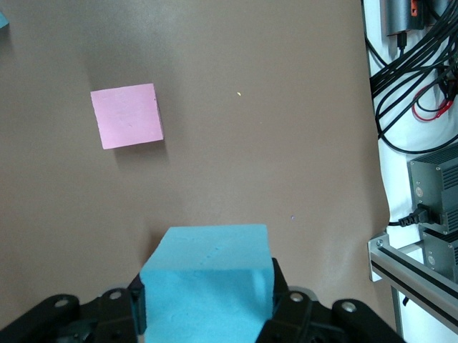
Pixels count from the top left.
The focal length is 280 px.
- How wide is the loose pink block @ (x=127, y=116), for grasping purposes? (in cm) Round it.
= 6
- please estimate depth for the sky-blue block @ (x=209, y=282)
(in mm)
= 120
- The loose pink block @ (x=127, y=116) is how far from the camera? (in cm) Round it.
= 29
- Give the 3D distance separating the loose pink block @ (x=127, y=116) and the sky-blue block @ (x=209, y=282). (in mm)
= 220
